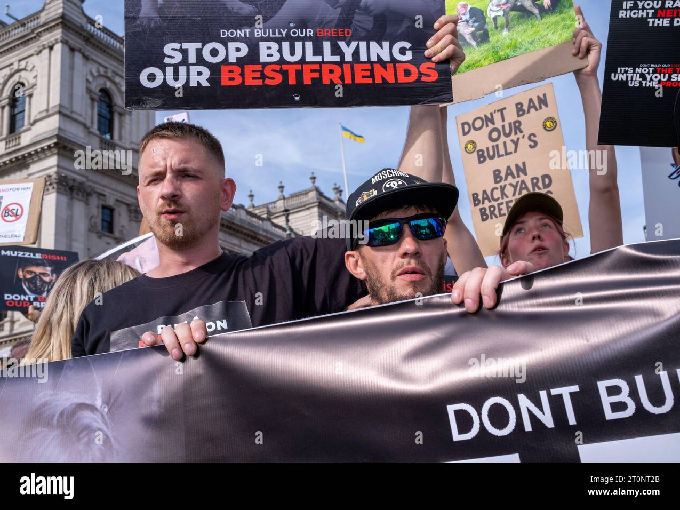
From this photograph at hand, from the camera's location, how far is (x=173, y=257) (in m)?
3.07

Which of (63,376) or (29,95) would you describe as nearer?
(63,376)

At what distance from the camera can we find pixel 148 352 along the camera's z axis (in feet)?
7.80

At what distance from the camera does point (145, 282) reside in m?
3.05

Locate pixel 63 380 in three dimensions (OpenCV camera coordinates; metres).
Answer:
(-1.02, 0.46, 2.43)

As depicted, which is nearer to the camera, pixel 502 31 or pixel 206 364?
pixel 206 364

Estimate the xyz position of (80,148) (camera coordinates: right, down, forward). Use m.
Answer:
(-11.77, -4.85, 29.81)

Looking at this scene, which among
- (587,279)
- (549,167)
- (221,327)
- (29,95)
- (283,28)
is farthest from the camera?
(29,95)

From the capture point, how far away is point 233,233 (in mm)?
41216

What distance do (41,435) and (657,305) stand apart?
2.17m

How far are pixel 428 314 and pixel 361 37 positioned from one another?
177 centimetres

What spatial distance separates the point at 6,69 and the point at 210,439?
35167mm

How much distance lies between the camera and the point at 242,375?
2.31 m

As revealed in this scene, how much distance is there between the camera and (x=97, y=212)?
101 feet

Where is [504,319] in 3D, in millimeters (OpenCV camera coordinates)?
(538, 211, 2147)

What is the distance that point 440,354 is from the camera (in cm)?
218

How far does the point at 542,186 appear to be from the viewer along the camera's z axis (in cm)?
501

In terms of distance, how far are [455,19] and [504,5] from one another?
966 millimetres

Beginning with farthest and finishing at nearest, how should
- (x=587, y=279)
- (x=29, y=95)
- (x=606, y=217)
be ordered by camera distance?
(x=29, y=95) → (x=606, y=217) → (x=587, y=279)

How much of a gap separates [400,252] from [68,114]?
3082 cm

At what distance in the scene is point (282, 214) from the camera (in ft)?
165

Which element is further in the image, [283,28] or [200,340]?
[283,28]

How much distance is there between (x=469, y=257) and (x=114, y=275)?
89.3 inches
